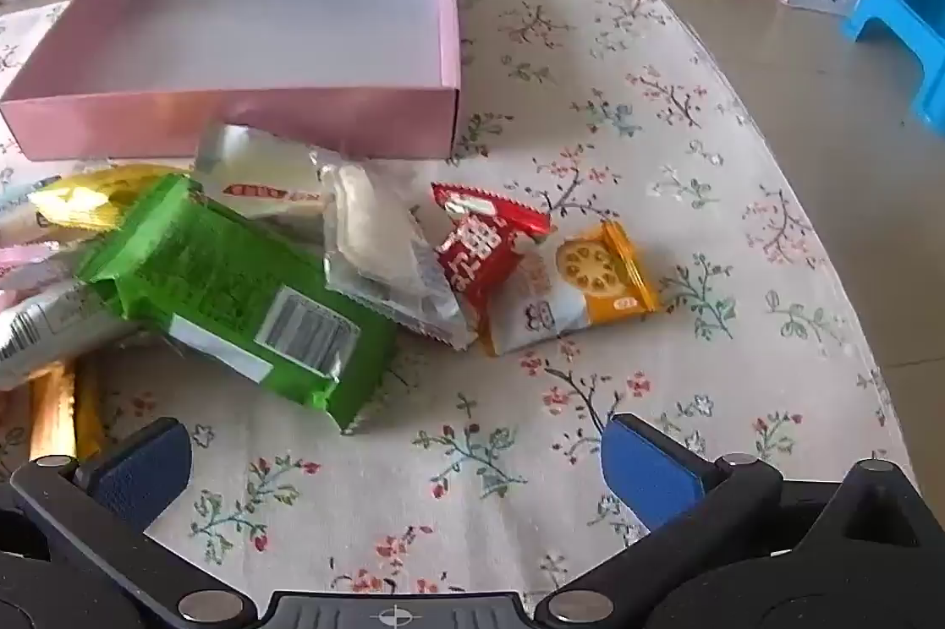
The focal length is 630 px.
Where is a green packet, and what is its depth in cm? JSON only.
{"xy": [192, 268], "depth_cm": 19.9}
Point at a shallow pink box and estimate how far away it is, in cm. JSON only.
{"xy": [323, 39], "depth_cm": 38.4}
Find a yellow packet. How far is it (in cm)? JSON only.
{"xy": [93, 199], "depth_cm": 22.5}
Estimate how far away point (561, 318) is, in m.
0.246
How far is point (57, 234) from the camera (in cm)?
27.9
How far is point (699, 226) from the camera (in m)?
0.287
